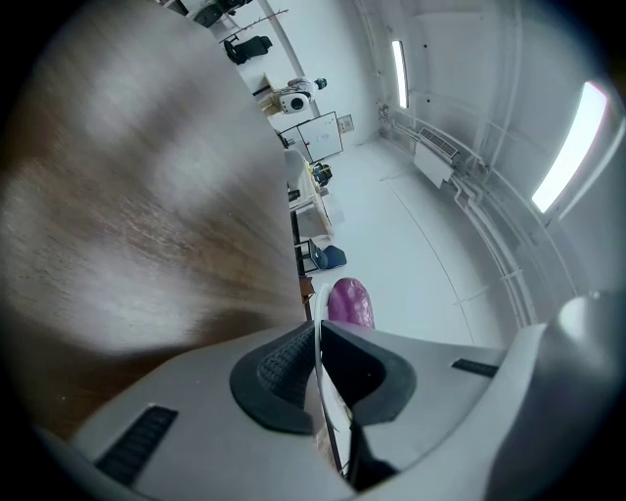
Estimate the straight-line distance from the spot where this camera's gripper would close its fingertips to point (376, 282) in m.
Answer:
2.11

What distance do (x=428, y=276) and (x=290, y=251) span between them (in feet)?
7.22

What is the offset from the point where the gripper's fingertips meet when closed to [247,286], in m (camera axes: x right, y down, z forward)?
(-0.103, -0.001, 0.085)

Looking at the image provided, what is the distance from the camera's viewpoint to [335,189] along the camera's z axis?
3.03m

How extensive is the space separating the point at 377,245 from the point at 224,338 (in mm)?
2358

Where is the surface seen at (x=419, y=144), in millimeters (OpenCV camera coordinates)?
(1915, -1941, 2055)

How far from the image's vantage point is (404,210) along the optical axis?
2.31 meters

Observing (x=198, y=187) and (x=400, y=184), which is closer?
(x=198, y=187)

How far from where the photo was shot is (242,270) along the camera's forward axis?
0.640 ft

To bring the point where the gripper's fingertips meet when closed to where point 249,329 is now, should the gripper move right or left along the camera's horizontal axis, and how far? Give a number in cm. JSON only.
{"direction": "left", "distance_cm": 9.1}

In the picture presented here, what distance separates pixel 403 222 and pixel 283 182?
7.636 feet

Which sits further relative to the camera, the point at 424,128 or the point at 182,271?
the point at 424,128

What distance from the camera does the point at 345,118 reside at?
298.7 centimetres

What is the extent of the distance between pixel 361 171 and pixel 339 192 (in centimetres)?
77.4

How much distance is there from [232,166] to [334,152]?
4.04 meters

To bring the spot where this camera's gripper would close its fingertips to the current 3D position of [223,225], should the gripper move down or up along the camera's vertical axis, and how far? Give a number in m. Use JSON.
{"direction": "up", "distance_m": 0.087}

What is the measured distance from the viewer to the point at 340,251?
225.6 centimetres

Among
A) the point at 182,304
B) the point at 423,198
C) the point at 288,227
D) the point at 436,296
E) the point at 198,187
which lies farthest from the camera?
the point at 423,198

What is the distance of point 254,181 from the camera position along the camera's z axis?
1.028 ft

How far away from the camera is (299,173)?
1514mm

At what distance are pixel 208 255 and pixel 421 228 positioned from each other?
2.69m

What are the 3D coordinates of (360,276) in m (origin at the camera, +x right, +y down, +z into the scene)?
(0.664, 0.397, 2.101)

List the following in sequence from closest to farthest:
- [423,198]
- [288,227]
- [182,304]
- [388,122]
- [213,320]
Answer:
[182,304] → [213,320] → [288,227] → [423,198] → [388,122]

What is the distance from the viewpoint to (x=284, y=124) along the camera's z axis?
2.90 metres

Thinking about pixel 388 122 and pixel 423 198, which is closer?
pixel 423 198

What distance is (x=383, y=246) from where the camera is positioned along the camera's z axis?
2178 mm

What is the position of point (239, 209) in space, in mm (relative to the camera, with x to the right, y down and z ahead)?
(-129, -67, 231)
